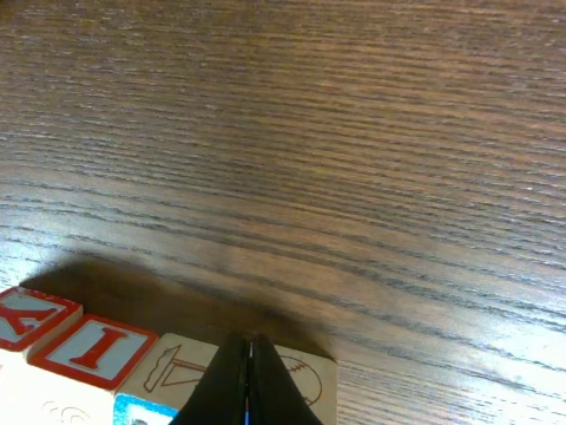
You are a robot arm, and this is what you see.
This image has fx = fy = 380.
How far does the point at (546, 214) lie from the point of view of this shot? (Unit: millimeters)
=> Roughly 103 mm.
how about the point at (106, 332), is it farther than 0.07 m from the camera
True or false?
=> True.
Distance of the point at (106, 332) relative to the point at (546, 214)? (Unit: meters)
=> Roughly 0.134 m.
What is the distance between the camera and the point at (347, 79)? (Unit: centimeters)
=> Roughly 10.2 cm.
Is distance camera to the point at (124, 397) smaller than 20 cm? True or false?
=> True.
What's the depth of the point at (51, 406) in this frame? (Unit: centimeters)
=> Roughly 10.6 cm.
